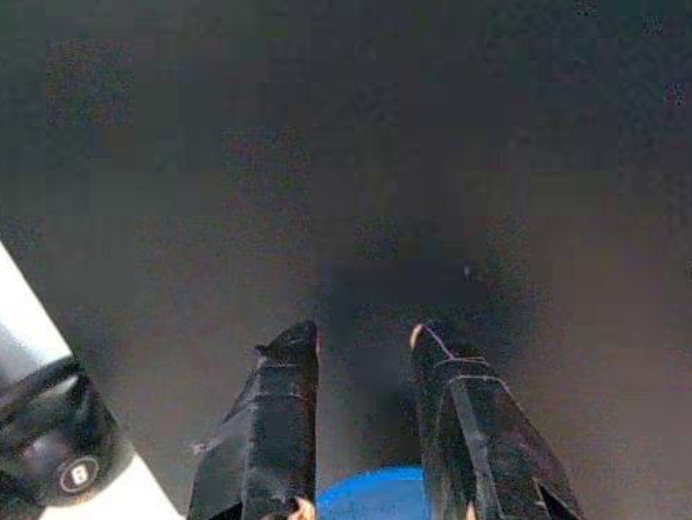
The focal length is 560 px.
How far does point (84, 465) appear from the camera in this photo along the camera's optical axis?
2.534ft

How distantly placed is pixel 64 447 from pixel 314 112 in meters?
0.667

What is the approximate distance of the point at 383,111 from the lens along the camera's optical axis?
330mm

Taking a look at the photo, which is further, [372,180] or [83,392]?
[83,392]

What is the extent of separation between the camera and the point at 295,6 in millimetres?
296

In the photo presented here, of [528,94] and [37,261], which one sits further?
[37,261]

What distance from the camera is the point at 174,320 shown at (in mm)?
473

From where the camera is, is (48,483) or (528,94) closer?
(528,94)

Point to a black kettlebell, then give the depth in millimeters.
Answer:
[47,442], 746 millimeters

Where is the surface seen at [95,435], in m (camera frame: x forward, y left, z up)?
(0.793, 0.368, -0.257)

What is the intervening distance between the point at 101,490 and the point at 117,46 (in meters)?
0.721

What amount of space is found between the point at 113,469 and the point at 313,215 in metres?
0.649

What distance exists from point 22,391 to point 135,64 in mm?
588

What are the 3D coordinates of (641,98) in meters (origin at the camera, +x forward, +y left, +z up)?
(0.316, -0.160, 0.087)

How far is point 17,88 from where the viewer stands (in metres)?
0.345

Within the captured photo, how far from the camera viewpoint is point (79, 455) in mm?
768

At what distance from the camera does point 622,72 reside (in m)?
0.307

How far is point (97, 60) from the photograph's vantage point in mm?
327
